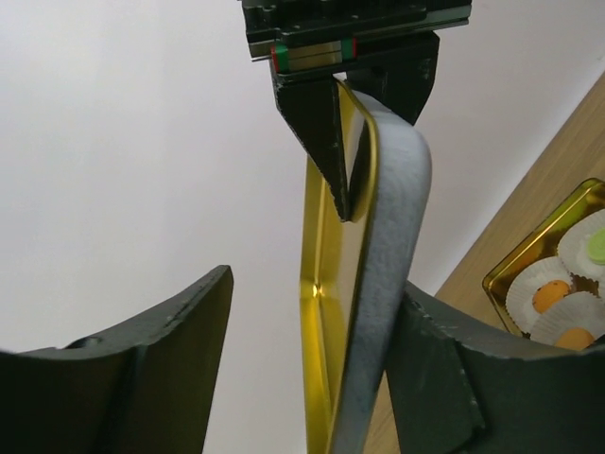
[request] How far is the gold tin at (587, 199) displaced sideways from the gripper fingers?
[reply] 31.8 centimeters right.
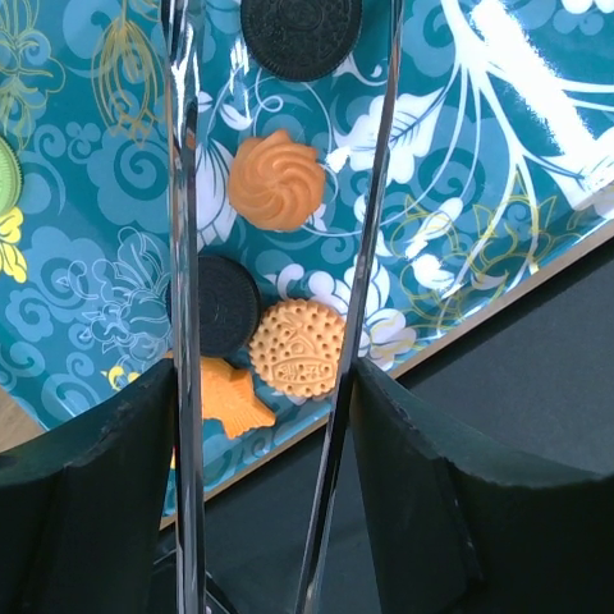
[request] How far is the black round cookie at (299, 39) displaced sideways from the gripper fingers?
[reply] 1.4 centimeters right.
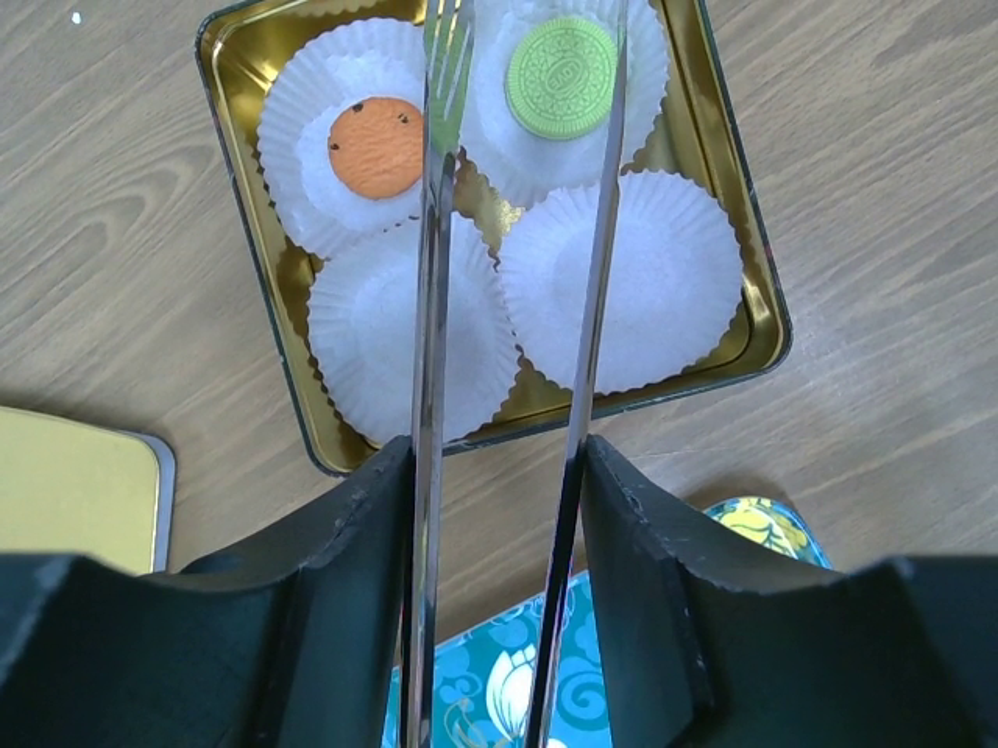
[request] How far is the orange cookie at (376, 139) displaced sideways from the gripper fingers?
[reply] 5.0 centimeters left.
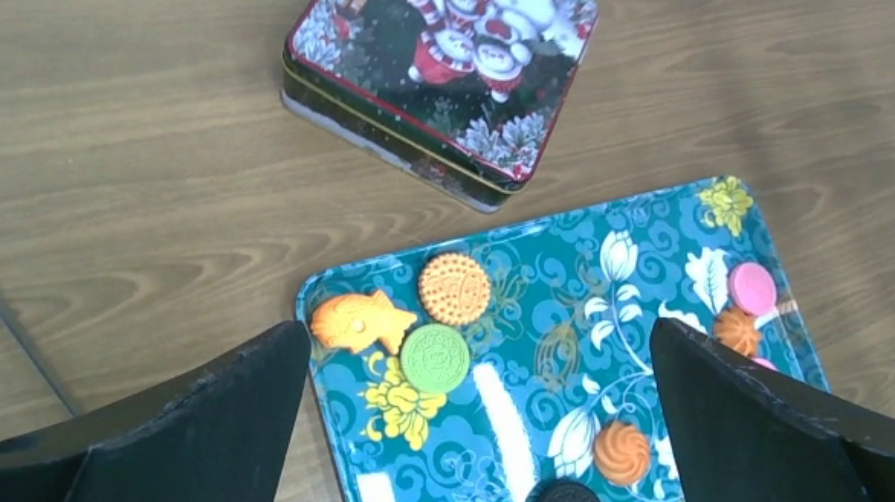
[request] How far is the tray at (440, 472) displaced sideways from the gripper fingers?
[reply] 2.5 centimeters left.
